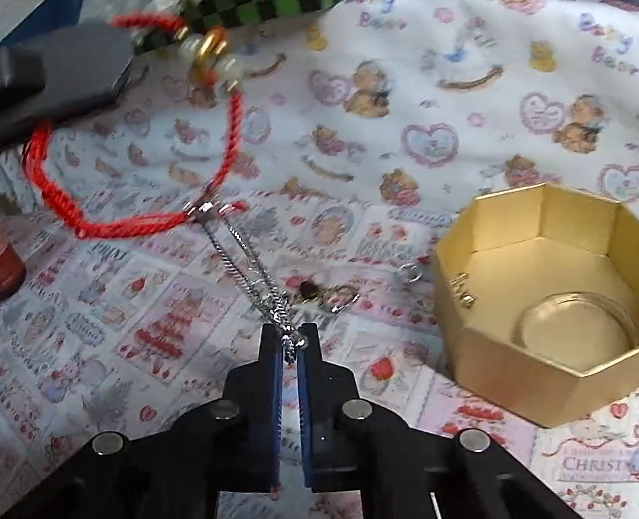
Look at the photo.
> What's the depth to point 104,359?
19.9 cm, roughly.
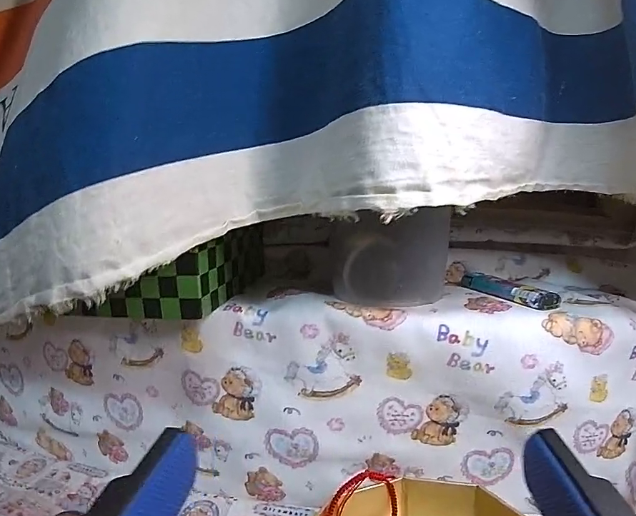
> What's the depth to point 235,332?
26.7 cm, roughly.
